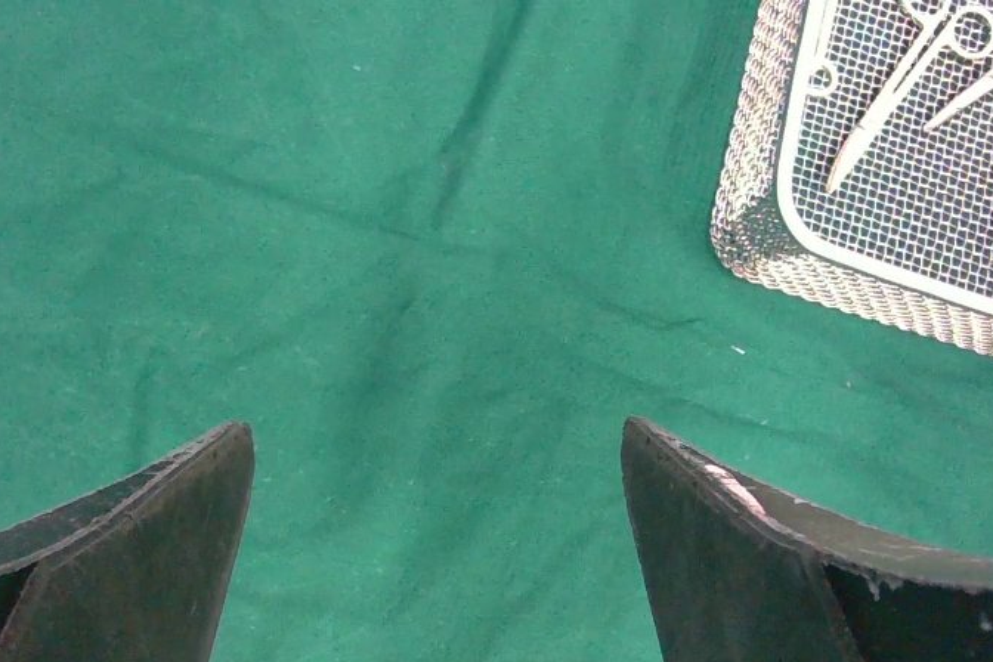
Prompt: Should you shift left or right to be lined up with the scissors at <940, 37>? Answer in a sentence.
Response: It's right for the scissors at <940, 37>.

